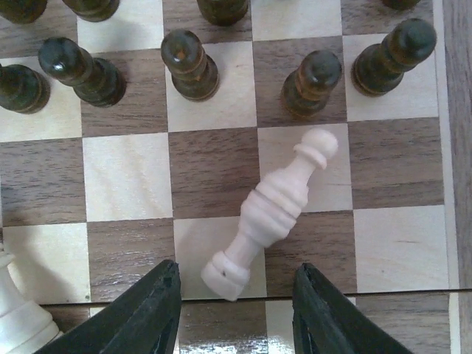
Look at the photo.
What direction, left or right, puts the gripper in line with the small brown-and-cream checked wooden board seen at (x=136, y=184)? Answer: Left
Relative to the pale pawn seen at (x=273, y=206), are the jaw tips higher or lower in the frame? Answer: Lower
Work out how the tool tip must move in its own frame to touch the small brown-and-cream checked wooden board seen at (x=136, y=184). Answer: Left by 3.6 cm; up by 2.4 cm; forward by 1.7 cm
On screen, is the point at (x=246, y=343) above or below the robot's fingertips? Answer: Below
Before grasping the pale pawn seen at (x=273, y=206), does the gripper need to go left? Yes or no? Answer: No
